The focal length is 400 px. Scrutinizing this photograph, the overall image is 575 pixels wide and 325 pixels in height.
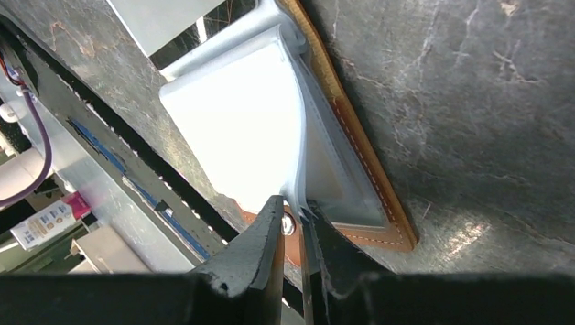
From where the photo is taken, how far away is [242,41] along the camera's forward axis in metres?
0.123

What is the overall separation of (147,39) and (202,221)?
0.155 meters

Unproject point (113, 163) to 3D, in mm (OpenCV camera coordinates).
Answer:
(-166, 1, 381)

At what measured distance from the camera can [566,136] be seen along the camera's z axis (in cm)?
7.6

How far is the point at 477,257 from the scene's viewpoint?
11.2 centimetres

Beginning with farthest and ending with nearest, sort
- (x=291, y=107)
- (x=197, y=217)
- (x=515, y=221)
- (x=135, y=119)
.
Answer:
(x=197, y=217)
(x=135, y=119)
(x=291, y=107)
(x=515, y=221)

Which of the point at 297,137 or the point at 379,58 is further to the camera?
the point at 297,137

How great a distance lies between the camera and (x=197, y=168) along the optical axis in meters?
0.238

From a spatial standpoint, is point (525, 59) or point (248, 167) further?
point (248, 167)

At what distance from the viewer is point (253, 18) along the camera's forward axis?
0.368 feet

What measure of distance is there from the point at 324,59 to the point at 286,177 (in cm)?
4.6

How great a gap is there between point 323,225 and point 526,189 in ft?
0.165

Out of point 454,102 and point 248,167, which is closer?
point 454,102

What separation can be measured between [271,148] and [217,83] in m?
0.030

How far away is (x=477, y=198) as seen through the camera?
0.328 ft

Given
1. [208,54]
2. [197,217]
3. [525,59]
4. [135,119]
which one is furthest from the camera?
[197,217]

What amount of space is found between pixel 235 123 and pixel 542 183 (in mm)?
98

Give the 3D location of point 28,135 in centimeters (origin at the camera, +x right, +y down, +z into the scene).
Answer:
(-57.4, -5.9, 88.4)

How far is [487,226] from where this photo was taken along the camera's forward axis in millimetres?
103

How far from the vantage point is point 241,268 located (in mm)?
80

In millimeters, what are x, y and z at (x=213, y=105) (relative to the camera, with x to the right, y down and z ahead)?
(-28, -21, 150)

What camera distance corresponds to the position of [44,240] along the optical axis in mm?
738

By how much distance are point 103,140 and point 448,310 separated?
384 mm
